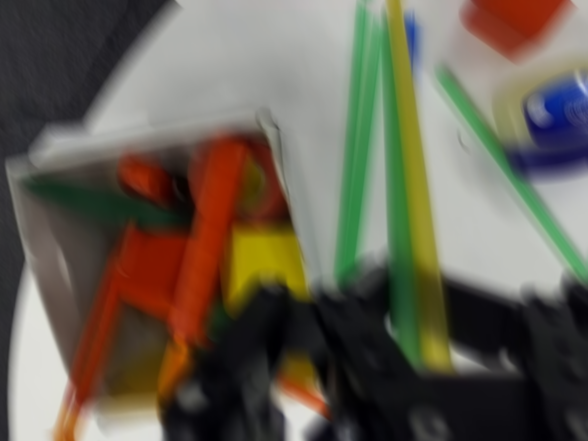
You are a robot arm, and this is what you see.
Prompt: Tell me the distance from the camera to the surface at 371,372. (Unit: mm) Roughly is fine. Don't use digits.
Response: eighty-four millimetres

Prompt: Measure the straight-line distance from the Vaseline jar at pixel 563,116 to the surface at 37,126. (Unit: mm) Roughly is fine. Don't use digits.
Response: one thousand three hundred thirteen millimetres

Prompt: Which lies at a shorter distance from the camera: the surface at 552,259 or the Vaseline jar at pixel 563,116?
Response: the Vaseline jar at pixel 563,116

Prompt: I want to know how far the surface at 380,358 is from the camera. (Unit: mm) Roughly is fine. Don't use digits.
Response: eighty-nine millimetres

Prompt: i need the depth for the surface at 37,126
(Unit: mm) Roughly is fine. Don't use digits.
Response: one thousand two hundred seven millimetres

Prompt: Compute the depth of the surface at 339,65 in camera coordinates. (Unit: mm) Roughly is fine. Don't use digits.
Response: three hundred twenty-four millimetres

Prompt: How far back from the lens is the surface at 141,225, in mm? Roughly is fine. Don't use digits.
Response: three hundred eleven millimetres

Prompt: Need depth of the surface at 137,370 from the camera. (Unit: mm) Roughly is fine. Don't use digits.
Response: three hundred forty-seven millimetres

